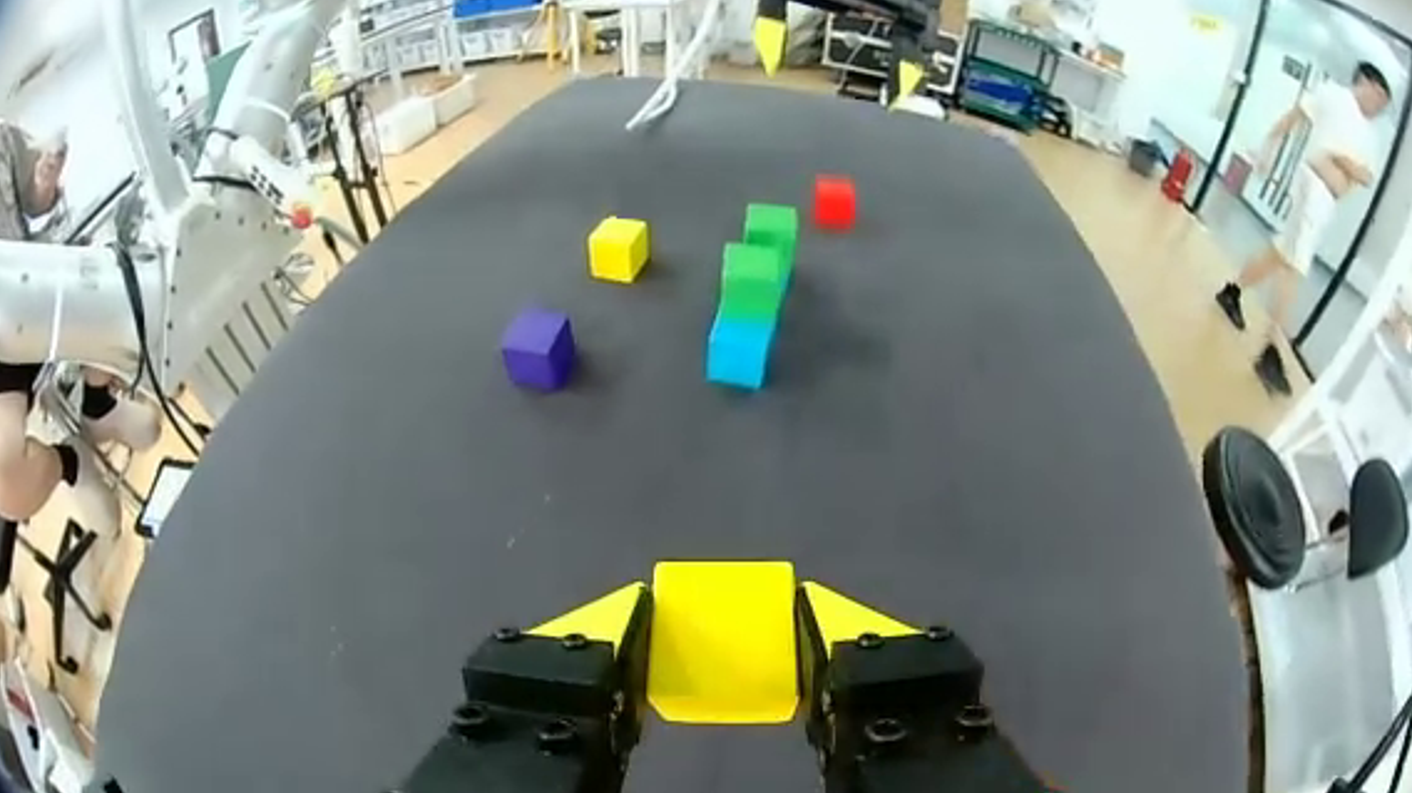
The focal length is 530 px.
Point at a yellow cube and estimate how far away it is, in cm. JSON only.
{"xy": [617, 244], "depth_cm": 32.1}
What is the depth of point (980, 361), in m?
0.316
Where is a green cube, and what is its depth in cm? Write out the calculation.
Pixel: (751, 269)
Opposite edges: (749, 320), (755, 248)
Size in the image = sqrt((755 - 749)^2 + (320 - 248)^2) = 72 px
Real size: about 3.8 cm
Depth = focal length * real size / size in the image = 530 * 3.8 / 72 = 28.0 cm
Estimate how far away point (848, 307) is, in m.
0.340
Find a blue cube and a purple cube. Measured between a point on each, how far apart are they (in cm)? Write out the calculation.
Blue cube: at (739, 344), depth: about 27.3 cm
Purple cube: at (540, 349), depth: about 25.4 cm
Offset in the image plane: about 10.1 cm
Depth offset = 27.3 - 25.4 = 1.9 cm
Total distance = sqrt(offset in the image plane^2 + depth offset^2) = sqrt(10.1^2 + 1.9^2) = 10.3 cm
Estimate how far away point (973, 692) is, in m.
0.066
